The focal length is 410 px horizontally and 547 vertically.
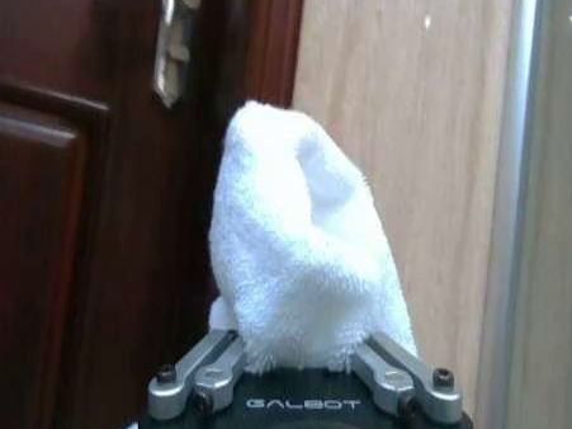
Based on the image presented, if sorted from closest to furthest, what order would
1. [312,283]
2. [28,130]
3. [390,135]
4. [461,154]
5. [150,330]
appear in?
[312,283] < [28,130] < [150,330] < [390,135] < [461,154]

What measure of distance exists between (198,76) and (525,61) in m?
0.621

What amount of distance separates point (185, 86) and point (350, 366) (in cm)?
46.6

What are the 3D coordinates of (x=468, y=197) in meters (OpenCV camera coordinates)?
(0.325, -0.024, 0.751)

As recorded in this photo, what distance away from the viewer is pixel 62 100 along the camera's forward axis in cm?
48.5

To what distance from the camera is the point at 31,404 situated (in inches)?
19.44

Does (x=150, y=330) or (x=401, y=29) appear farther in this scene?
(x=401, y=29)

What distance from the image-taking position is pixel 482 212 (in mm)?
776

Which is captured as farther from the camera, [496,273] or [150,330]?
[496,273]

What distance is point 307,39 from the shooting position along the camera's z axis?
0.550m

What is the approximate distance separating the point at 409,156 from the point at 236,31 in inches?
12.34

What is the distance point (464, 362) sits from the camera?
76.5 cm

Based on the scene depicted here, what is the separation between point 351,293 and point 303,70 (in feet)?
1.395

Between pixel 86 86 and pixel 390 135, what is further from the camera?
pixel 390 135

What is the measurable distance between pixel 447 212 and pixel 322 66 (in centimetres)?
31.1

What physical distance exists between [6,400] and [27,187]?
19.0cm

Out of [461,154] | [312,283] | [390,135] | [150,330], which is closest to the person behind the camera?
[312,283]

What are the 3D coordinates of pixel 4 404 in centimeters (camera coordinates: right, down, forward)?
(-33.2, 16.7, 48.0)

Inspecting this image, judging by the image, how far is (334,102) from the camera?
0.578 metres

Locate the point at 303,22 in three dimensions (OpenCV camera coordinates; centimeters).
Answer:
(2.3, -19.3, 54.5)

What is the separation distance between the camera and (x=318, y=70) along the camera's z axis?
1.845 ft

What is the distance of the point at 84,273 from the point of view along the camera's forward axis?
0.513m

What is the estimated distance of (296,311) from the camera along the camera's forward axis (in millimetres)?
153
